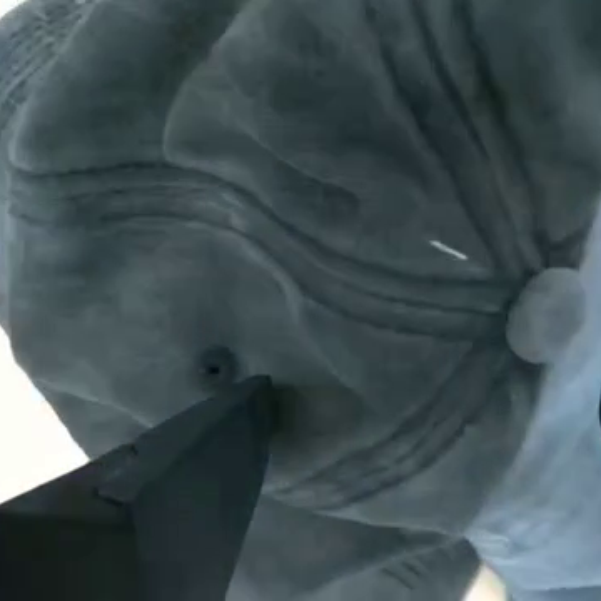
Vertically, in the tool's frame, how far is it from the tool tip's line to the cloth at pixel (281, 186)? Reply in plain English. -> A correction of 1.6 inches up.
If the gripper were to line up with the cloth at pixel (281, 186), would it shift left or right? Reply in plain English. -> I'd say left.
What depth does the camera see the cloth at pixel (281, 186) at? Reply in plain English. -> The depth is 3.9 inches.
